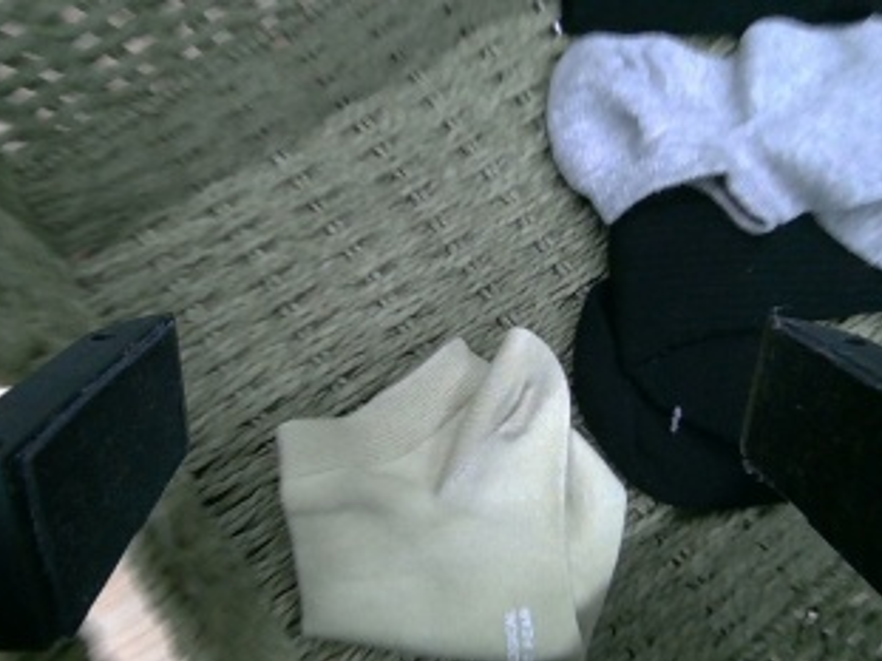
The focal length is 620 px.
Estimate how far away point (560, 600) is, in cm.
17.1
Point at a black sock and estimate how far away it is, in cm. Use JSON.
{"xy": [687, 384], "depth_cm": 18.8}
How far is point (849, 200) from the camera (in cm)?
18.4
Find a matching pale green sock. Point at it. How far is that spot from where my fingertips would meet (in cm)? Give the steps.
Where the fingertips would meet: at (477, 351), depth ≈ 11.2 cm
Matching pale green sock: at (455, 512), depth ≈ 17.0 cm
Ahead = object depth - fingertip depth = 17.0 - 11.2 = 5.8 cm
Right of the fingertips ≈ -0.1 cm
Down from the fingertips ≈ 4.5 cm
Straight-line distance = sqrt(ahead^2 + right^2 + down^2) = sqrt(5.8^2 + (-0.1)^2 + 4.5^2) = 7.3 cm
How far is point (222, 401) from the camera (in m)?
0.189
